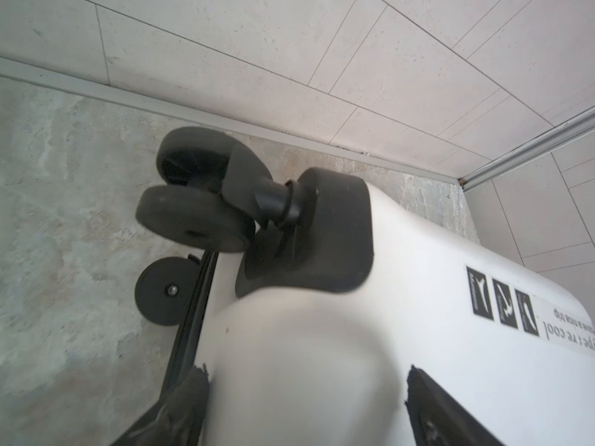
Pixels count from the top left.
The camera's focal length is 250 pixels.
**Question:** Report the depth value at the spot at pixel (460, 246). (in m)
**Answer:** 0.149 m

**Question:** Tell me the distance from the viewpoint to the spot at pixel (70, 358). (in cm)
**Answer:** 21.0 cm

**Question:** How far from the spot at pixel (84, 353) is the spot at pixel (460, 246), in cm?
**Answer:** 30.2 cm

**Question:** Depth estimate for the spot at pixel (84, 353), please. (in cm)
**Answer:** 21.4 cm

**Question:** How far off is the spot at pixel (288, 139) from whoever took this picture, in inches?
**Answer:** 16.0 in

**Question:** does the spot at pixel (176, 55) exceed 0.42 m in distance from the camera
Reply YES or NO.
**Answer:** NO

